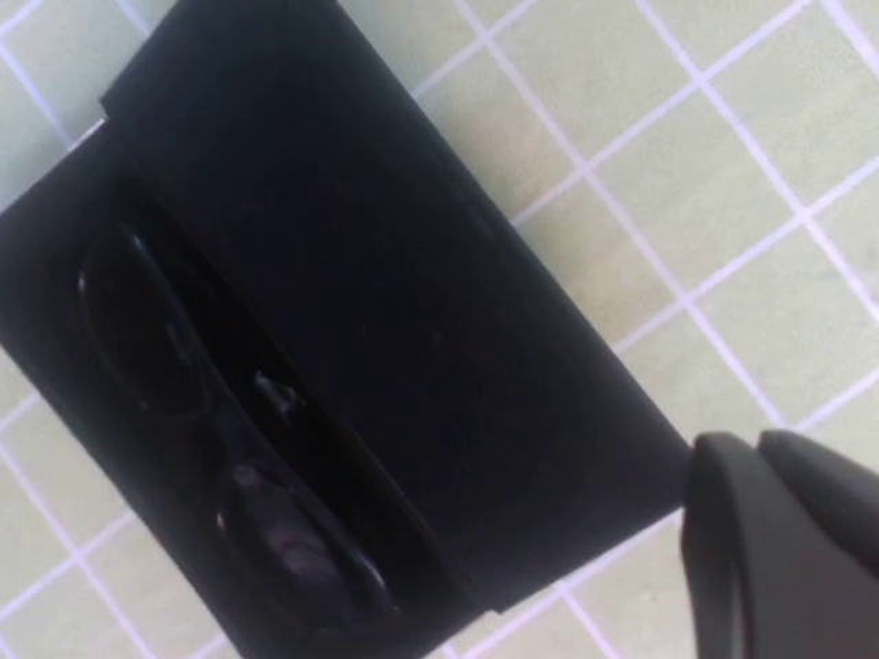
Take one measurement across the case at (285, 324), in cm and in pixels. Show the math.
Actual span ≈ 16.8 cm
Opposite edges: (104, 95), (510, 608)
Span in the image = √((510 − 104)² + (608 − 95)²) = 654 px
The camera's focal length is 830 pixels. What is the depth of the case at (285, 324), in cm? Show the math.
Depth = focal length × actual span / span in the image = 830 × 16.8 / 654 = 21.3 cm
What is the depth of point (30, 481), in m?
0.267
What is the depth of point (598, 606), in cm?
25.1
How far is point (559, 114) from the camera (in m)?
0.243
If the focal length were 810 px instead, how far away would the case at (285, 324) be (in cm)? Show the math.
Depth = focal length × actual span / span in the image = 810 × 16.8 / 654 = 20.8 cm
